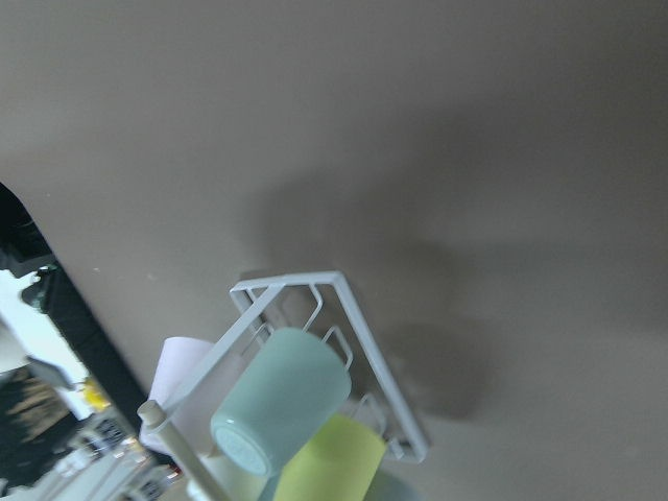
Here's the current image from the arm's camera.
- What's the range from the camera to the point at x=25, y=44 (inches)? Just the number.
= 17.0
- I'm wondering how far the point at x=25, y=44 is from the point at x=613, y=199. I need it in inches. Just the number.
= 19.2
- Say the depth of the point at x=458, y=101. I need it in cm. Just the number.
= 27.9
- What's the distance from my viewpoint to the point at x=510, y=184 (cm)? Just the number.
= 29.4
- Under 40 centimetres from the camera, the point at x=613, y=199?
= yep
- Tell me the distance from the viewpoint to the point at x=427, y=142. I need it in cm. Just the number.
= 30.4
